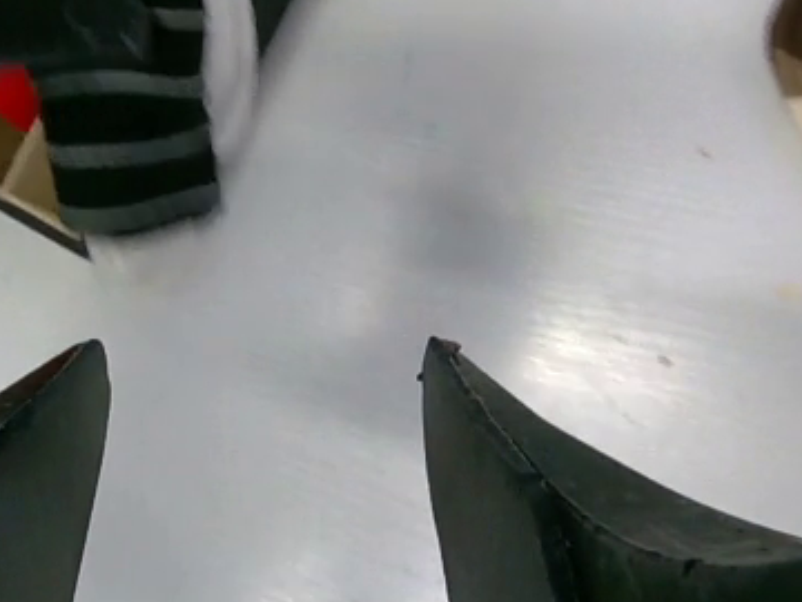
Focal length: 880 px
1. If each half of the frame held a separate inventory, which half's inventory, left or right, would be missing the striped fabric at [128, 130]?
Right
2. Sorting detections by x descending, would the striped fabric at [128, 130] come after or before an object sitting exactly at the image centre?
After
